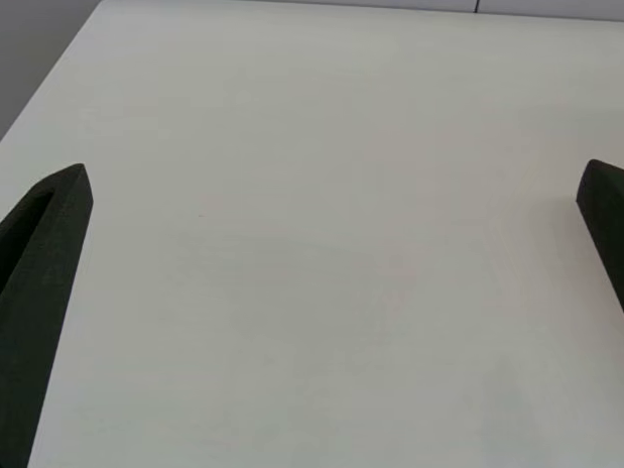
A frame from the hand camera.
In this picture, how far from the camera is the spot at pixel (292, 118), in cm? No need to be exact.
53

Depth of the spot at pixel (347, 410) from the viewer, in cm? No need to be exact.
33

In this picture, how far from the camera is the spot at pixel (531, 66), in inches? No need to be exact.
25

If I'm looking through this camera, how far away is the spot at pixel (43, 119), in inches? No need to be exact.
20

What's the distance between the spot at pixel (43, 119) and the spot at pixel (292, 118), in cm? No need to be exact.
20

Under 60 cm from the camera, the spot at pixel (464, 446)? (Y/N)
Y

